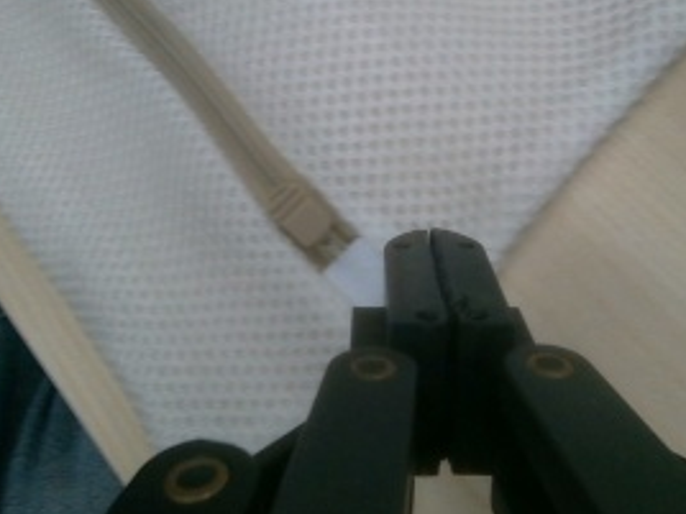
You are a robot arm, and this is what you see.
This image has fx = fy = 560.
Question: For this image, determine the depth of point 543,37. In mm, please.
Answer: 136 millimetres

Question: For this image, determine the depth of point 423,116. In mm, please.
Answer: 141 millimetres

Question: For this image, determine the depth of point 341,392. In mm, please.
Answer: 64 millimetres

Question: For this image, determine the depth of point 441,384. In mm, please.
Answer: 76 millimetres

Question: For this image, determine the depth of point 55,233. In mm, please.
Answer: 162 millimetres

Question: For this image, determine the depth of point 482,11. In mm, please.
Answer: 141 millimetres

